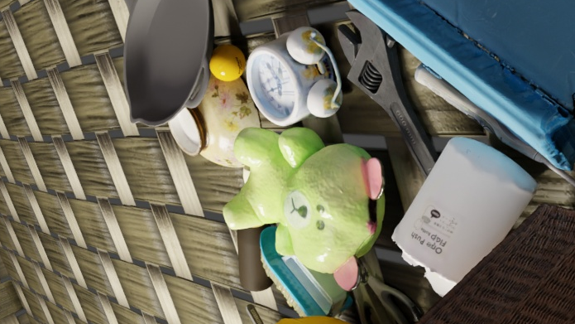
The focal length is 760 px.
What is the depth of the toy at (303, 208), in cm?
76.2
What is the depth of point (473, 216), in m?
0.574
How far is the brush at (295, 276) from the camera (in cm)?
87.9
